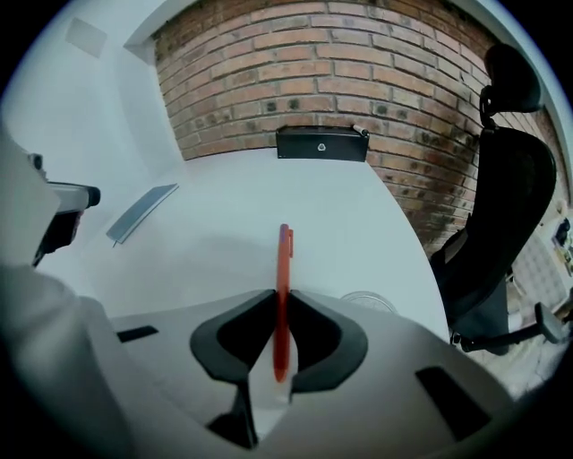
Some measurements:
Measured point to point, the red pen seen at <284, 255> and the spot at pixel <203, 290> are 0.093m apart.
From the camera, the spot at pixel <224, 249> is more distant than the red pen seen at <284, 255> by 0.025m.
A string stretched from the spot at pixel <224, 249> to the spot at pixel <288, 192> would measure 0.140m.
